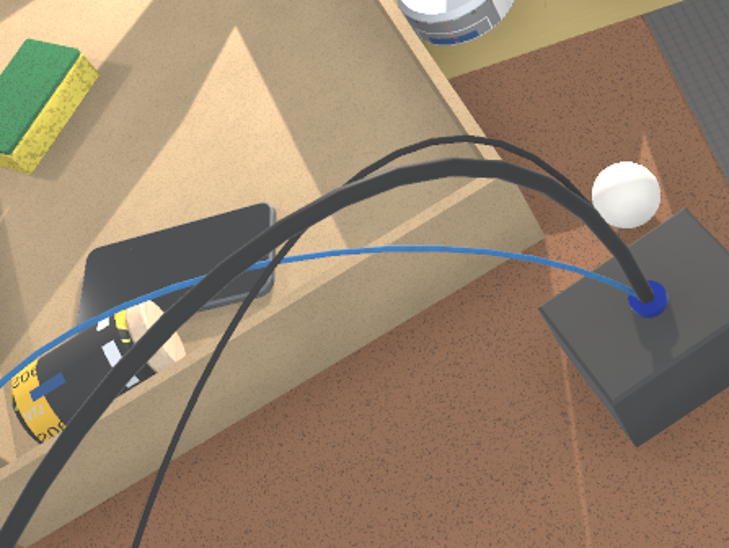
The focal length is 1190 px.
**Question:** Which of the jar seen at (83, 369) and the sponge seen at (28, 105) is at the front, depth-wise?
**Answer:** the jar

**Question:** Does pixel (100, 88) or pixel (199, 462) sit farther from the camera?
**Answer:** pixel (100, 88)

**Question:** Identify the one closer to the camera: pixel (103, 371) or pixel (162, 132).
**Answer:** pixel (103, 371)

